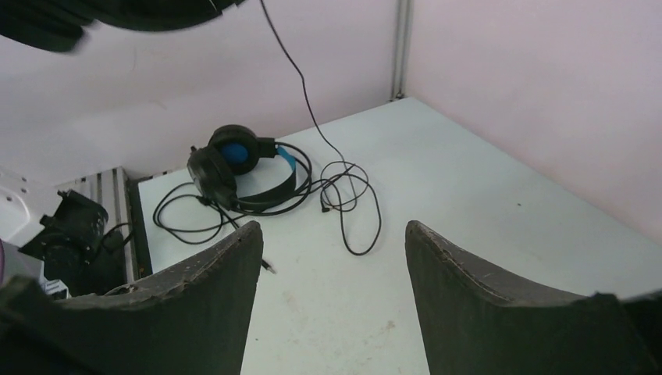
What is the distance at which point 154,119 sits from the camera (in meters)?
0.70

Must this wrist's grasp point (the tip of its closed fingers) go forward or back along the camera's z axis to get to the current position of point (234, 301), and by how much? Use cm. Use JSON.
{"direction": "back", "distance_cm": 4.1}

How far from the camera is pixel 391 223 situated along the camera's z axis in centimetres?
57.1

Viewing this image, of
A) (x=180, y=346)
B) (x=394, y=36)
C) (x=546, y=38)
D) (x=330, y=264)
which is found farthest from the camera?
(x=394, y=36)

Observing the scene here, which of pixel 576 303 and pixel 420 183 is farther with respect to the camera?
pixel 420 183

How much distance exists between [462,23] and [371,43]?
9.01 inches

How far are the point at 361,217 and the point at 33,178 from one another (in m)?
0.65

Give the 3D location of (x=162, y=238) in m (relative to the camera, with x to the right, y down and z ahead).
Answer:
(-0.290, 0.086, 0.566)

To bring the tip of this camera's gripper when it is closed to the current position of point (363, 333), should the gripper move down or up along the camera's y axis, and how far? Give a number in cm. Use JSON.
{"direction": "down", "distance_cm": 17.0}

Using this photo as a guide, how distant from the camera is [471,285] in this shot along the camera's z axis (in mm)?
78

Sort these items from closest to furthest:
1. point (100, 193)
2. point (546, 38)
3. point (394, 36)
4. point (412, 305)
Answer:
1. point (412, 305)
2. point (546, 38)
3. point (100, 193)
4. point (394, 36)

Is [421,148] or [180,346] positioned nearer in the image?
[180,346]

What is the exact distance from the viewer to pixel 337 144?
75.7 cm

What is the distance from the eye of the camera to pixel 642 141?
495 mm

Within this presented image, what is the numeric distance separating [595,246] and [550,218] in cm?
7.3

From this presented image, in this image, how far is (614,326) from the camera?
4.1 centimetres

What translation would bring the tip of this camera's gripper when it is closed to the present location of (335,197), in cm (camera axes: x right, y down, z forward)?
(0.3, -0.1, 47.6)

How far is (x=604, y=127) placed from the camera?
53.3 cm

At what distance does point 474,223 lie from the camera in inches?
22.20

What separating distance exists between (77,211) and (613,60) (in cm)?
78.1

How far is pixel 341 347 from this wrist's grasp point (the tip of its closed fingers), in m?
0.33

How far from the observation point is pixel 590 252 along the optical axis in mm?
509

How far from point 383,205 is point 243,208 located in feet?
0.81

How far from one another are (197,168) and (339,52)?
18.04 inches

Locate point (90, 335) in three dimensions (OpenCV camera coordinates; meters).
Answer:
(-0.036, 0.022, 0.049)

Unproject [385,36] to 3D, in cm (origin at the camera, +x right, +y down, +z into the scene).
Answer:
(13.1, -38.8, 85.6)

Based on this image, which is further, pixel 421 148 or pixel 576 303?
pixel 421 148
